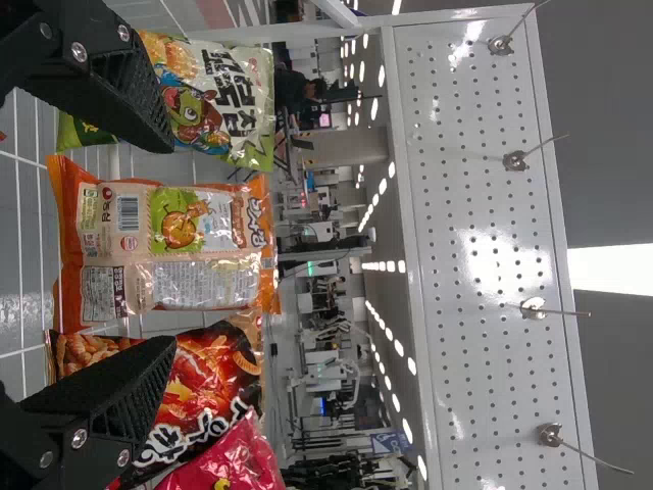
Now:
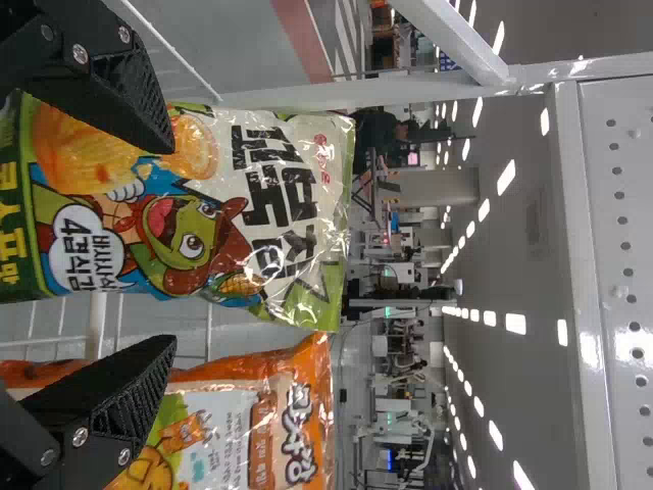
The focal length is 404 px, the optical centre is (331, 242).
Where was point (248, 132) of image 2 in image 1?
[211, 53]
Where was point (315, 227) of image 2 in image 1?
[255, 111]
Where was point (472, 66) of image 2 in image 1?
[337, 17]
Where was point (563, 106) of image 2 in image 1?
[386, 40]
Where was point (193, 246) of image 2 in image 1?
[191, 114]
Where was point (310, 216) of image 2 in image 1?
[252, 104]
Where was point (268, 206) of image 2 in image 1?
[228, 96]
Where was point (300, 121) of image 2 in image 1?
[239, 50]
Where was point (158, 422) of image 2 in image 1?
[184, 202]
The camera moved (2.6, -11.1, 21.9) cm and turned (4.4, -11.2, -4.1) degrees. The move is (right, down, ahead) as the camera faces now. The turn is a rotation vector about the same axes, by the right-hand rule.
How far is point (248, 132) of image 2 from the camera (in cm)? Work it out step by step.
Match in image 1: (211, 53)
Lens distortion: small
Without the rotation = (211, 53) rotated by (-4.4, 11.2, 4.1) degrees = (307, 90)
Parallax in x = 307 − 248 = 59 px
Pixels from centre = 307 − 331 = -24 px
Depth = (focal length × move right − pixels from centre × move ahead) / parallax = (404 × 2.6 − (-24) × 21.9) / 59 = (1050.4 − (-525.6)) / 59 = 1576 / 59 = 26.7 cm
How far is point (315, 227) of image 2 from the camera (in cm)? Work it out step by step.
Match in image 1: (255, 111)
Lens distortion: small
Without the rotation = (255, 111) rotated by (-4.4, 11.2, 4.1) degrees = (344, 144)
Parallax in y = 144 − 227 = -83 px
Pixels from centre = 144 − 242 = -98 px
Depth = (focal length × move down − pixels from centre × move ahead) / parallax = (404 × (-11.1) − (-98) × 21.9) / (-83) = (-4484.4 − (-2146.2)) / (-83) = -2338.2 / (-83) = 28.2 cm
